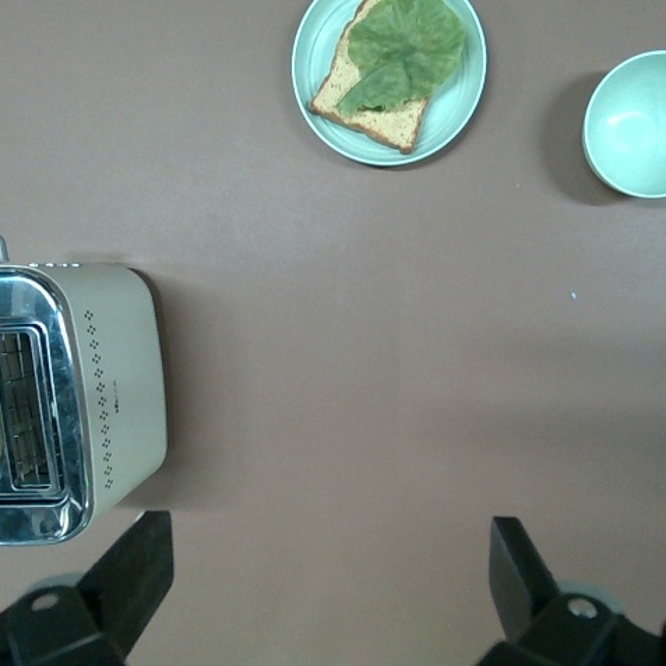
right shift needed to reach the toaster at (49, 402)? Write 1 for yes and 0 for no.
0
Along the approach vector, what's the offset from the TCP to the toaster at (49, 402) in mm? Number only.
304
